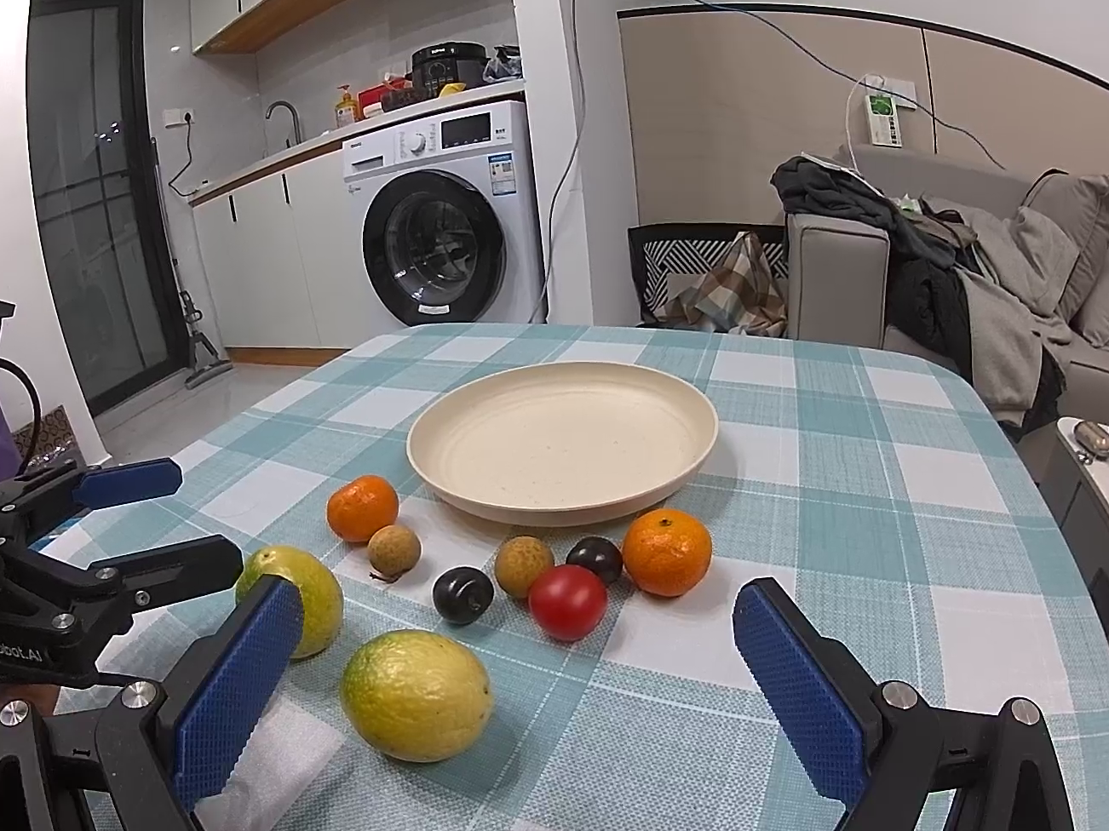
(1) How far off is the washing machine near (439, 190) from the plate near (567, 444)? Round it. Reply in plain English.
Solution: Measured point to point, the plate near (567, 444) and the washing machine near (439, 190) are 47 in apart.
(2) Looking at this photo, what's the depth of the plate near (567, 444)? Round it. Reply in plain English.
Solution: Relative to the camera, the plate near (567, 444) sits at a depth of 14 in.
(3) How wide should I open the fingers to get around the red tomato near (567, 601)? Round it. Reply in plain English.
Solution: A grasp on the red tomato near (567, 601) requires a jaw opening of about 1 in.
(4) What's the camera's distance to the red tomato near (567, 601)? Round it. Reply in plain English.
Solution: The camera's distance to the red tomato near (567, 601) comes out to 8 in.
